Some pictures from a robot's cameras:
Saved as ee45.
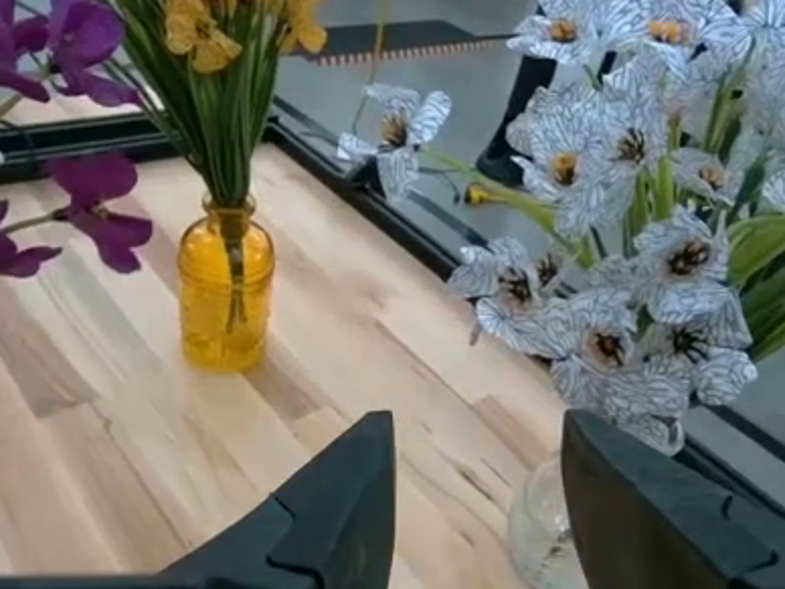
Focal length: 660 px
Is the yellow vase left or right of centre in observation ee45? left
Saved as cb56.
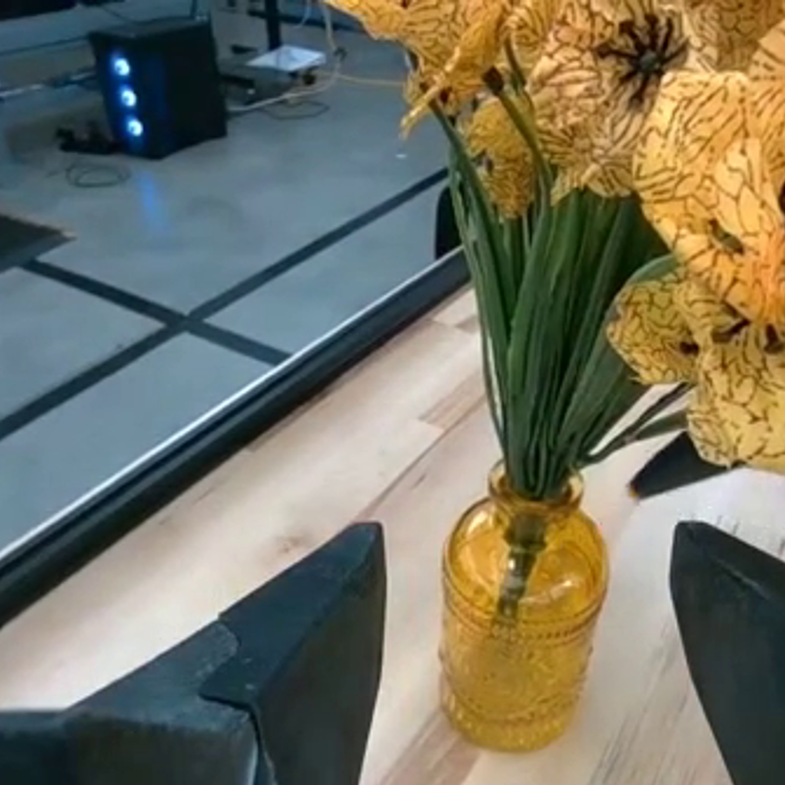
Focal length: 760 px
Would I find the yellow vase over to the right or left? right
